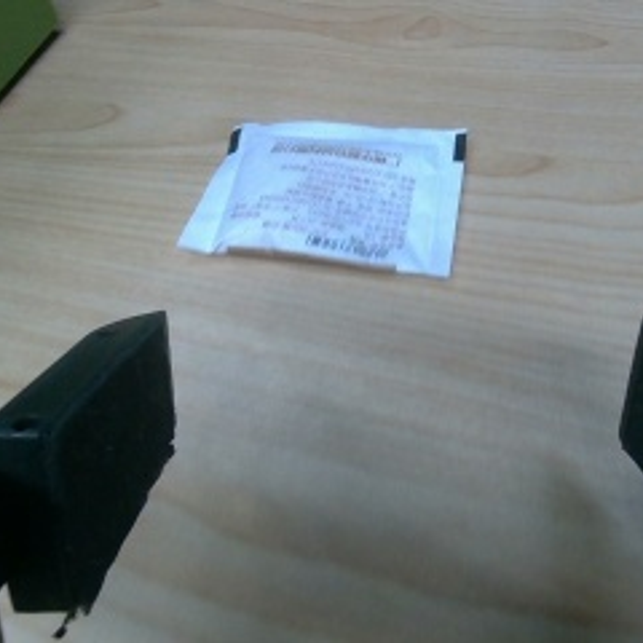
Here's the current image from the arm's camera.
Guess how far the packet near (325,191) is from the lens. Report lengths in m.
Depth: 0.154 meters.
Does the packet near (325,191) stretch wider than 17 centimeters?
No.
